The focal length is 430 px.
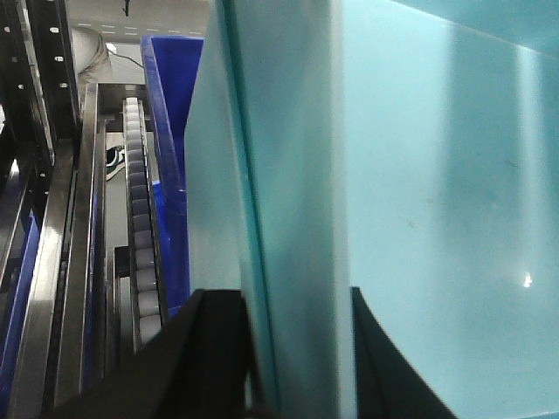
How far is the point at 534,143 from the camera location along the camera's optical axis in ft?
0.823

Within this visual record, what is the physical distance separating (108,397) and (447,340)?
0.182m

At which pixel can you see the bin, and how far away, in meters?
(393, 192), 0.203 meters

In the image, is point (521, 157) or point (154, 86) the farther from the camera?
point (154, 86)

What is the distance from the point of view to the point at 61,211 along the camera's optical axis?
23.16 inches

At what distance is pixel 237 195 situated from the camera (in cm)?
12.7

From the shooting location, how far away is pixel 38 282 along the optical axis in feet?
1.543

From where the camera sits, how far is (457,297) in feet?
0.696

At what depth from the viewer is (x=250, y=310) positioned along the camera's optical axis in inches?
4.30

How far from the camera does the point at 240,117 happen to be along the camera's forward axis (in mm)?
129

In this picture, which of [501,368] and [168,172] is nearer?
[501,368]

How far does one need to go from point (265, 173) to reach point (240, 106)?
0.088 ft

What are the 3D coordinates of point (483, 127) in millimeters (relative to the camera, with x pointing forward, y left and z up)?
(241, -118, 34)

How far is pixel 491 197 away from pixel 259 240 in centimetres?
16.9

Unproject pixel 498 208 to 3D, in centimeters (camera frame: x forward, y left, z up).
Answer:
(23.5, -12.3, -1.0)

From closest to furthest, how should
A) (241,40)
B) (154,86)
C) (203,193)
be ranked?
(241,40) < (203,193) < (154,86)

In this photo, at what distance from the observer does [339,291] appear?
8.2 centimetres

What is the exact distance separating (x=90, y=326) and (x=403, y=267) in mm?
364
